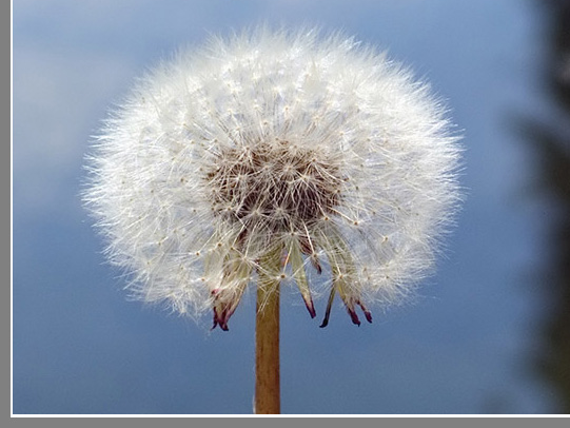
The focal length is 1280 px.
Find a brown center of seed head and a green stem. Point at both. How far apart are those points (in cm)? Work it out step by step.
Brown center of seed head: pixel (274, 187), depth ≈ 15.3 cm
Green stem: pixel (268, 347), depth ≈ 15.3 cm
Offset in the image plane ≈ 1.9 cm
Depth offset = 15.3 - 15.3 = 0.0 cm
Total distance = √(offset in the image plane² + depth offset²) = √(1.9² + 0.0²) = 1.9 cm
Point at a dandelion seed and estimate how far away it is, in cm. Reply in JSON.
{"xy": [274, 175], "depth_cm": 15.3}
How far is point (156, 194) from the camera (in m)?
0.156
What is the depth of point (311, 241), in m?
0.153
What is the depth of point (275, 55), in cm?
16.0
